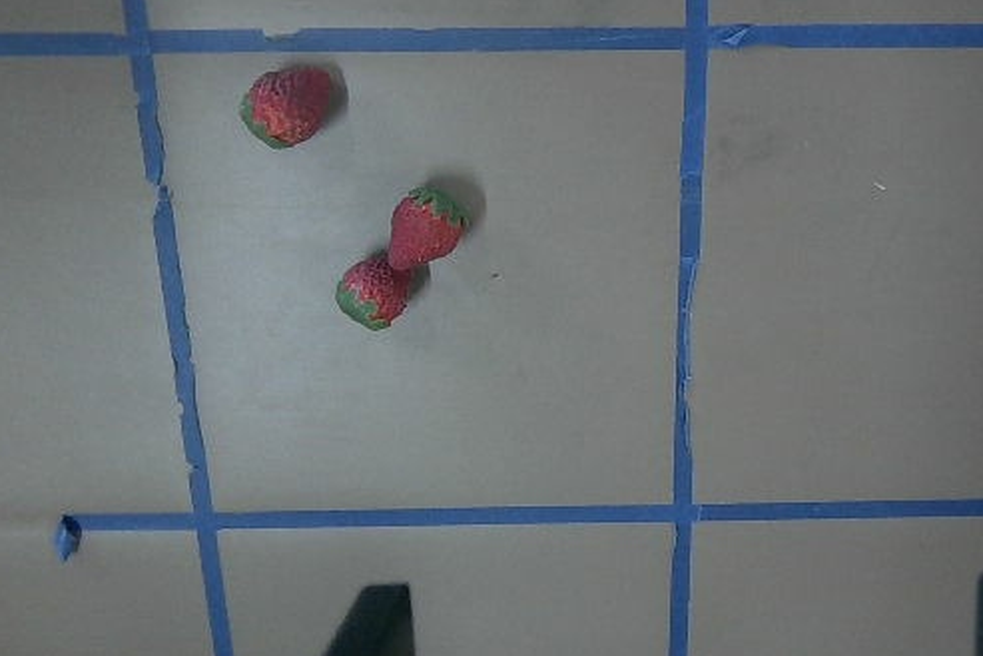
shift to point the fingers at the strawberry at pixel (286, 104) ... 153mm left, 102mm up.
the strawberry at pixel (286, 104) range from camera ... 385mm.
